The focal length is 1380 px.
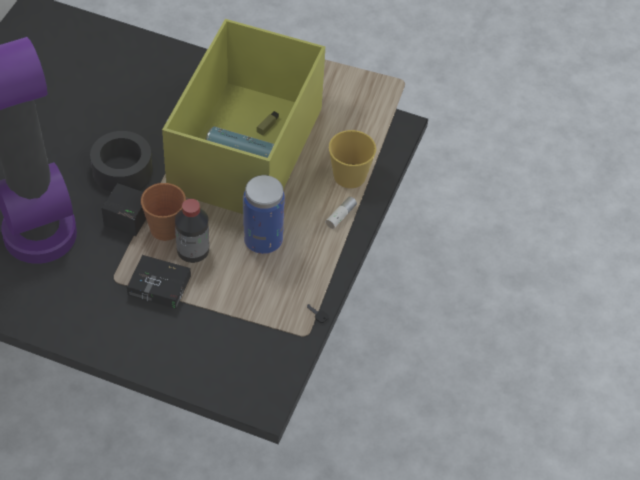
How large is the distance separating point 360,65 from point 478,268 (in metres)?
0.722

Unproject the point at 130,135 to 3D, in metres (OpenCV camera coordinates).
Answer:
(-0.353, -0.195, 2.571)

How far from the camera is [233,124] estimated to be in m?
2.656

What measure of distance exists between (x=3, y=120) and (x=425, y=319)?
1311 millimetres

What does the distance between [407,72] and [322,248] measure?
1.329 metres

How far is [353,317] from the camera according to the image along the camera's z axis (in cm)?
322.2

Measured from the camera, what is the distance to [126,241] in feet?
8.142

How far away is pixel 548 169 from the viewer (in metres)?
3.525

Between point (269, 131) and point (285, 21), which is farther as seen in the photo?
point (285, 21)

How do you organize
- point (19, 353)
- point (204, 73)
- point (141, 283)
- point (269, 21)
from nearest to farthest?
point (141, 283)
point (204, 73)
point (19, 353)
point (269, 21)

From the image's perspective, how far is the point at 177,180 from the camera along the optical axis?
251.6 cm

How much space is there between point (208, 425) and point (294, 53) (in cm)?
89.7

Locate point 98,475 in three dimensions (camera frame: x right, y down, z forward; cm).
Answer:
(-47.3, 50.3, 294.7)

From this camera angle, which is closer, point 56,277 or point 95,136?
point 56,277

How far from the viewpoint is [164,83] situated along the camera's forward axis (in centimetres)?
272.1

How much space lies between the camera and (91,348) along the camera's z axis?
2.342m

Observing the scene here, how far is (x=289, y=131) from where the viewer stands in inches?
97.27
